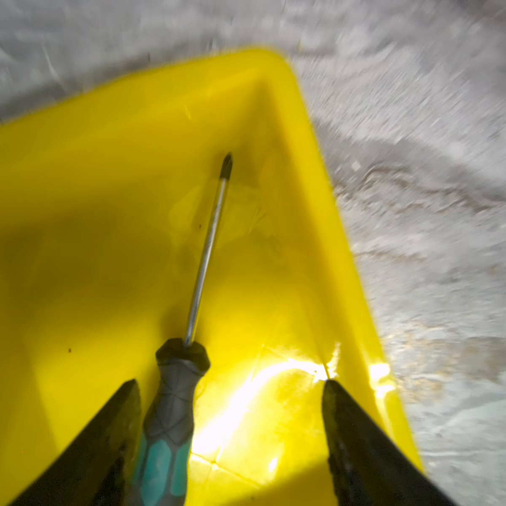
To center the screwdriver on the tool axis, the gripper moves 3.0 cm to the left and 4.4 cm down.
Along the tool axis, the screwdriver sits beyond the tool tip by 1.3 cm.
